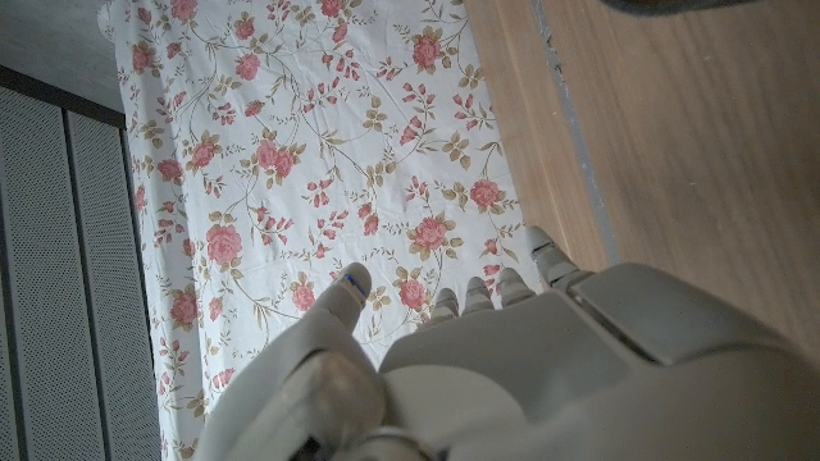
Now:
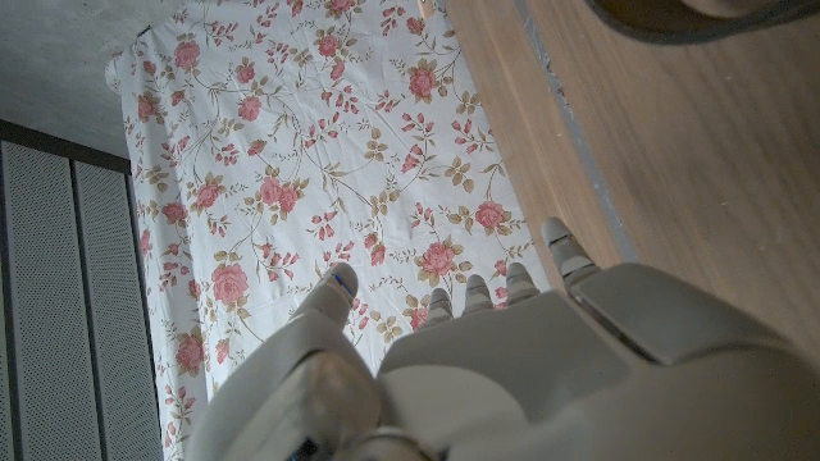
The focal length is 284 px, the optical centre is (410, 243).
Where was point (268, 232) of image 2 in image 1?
[263, 196]
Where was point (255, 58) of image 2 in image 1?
[255, 13]
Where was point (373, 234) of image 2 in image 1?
[367, 205]
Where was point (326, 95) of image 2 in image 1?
[326, 58]
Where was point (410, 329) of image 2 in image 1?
[399, 301]
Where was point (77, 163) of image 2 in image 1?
[70, 113]
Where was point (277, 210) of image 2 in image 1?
[273, 174]
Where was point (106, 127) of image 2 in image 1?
[99, 76]
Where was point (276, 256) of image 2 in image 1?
[270, 220]
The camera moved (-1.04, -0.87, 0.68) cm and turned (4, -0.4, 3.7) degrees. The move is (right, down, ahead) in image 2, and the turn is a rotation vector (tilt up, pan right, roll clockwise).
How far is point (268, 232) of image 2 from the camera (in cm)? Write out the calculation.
Same point in image 1: (263, 196)
Lens distortion: small
With the camera's turn undone = (263, 196) rotated by (-4, 0.4, -3.7) degrees = (265, 226)
Shift in y = 226 - 232 = -6 px, too small to triangulate
Depth by eye ≈ 59.1 cm
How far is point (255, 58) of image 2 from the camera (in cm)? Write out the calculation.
Same point in image 1: (255, 13)
Lens distortion: small, but non-square pixels can throw off triangulation
Depth by eye ≈ 67.2 cm
